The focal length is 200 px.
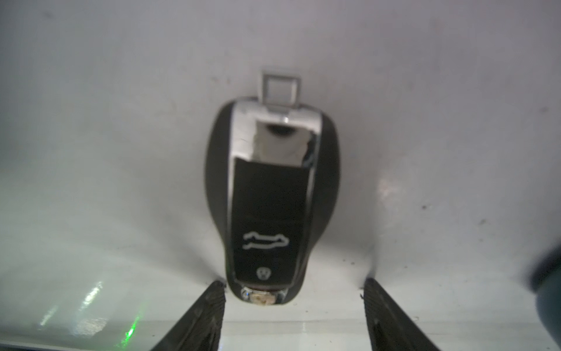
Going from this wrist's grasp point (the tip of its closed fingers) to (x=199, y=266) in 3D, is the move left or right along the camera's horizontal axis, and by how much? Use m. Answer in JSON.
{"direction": "left", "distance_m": 0.039}

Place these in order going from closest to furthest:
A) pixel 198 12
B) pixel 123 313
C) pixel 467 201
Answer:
pixel 198 12 < pixel 467 201 < pixel 123 313

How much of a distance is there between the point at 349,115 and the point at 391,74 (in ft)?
0.035

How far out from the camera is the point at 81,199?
62 mm

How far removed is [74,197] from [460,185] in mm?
118

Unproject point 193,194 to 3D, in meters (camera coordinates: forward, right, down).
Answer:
(0.060, -0.028, 0.005)

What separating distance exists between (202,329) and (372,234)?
0.073 metres

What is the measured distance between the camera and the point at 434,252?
79 millimetres

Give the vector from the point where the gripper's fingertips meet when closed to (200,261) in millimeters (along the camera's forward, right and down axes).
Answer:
(-11, -37, -16)

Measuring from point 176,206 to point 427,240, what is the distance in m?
0.091

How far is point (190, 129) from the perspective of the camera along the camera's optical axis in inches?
1.85

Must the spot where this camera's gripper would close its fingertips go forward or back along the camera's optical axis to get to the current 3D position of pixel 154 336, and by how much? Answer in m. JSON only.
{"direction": "forward", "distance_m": 0.043}

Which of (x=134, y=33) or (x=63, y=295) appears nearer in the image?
(x=134, y=33)

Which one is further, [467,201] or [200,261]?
[200,261]

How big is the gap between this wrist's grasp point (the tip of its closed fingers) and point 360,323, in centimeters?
6.2

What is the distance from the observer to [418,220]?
0.067 meters

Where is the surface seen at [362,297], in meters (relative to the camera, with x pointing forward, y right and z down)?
(0.101, 0.039, 0.059)

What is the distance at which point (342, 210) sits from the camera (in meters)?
0.065

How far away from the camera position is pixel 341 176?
5.6 cm

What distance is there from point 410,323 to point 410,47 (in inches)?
3.08

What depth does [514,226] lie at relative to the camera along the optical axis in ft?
0.223

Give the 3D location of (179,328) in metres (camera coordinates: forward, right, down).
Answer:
(0.066, -0.036, 0.048)

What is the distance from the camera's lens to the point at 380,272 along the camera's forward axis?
88 millimetres

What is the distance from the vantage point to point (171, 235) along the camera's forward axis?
74mm

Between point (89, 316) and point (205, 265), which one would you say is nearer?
point (205, 265)

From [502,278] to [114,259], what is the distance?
0.174m

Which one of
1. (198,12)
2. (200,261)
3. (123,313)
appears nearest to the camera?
(198,12)
